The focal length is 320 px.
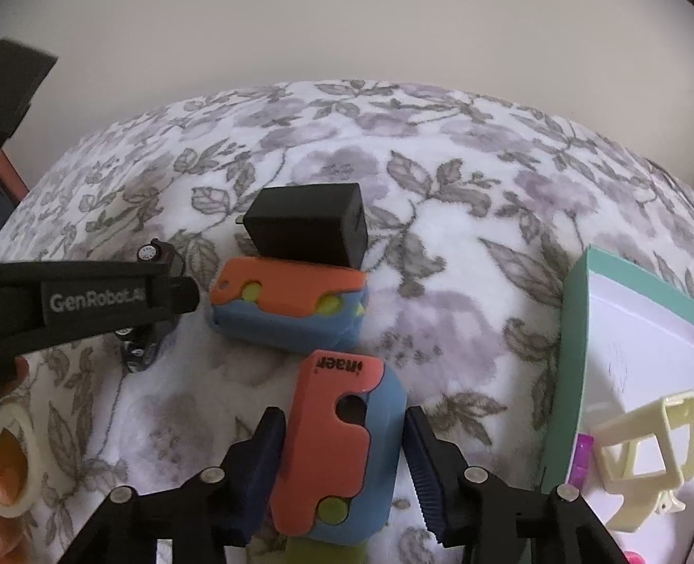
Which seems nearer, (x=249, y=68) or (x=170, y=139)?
(x=170, y=139)

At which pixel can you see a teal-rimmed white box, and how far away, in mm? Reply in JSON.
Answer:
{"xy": [574, 329], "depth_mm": 113}

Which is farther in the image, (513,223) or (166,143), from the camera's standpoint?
(166,143)

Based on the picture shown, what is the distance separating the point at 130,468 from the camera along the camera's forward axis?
11.2 centimetres

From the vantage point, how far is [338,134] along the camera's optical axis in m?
0.24

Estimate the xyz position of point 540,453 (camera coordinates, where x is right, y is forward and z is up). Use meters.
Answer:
(0.083, 0.102, -0.068)

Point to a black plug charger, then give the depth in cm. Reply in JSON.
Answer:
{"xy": [309, 222], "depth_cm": 13.3}

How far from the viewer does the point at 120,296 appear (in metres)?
0.10

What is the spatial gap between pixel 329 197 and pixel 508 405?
119mm

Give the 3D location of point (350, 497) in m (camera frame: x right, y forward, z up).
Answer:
(0.001, 0.086, -0.069)

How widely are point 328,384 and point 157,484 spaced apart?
3.96 inches

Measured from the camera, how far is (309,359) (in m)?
0.11

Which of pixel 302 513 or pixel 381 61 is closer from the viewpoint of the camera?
pixel 302 513

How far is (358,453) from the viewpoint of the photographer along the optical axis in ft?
0.31

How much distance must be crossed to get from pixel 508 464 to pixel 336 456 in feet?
0.24

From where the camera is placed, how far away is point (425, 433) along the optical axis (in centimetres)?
9.1

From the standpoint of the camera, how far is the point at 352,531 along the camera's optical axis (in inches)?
3.20

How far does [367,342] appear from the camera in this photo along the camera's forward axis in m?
0.14

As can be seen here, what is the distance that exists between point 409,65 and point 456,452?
0.37 m

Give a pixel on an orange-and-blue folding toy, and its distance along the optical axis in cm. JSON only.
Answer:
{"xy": [335, 443], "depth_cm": 9.6}
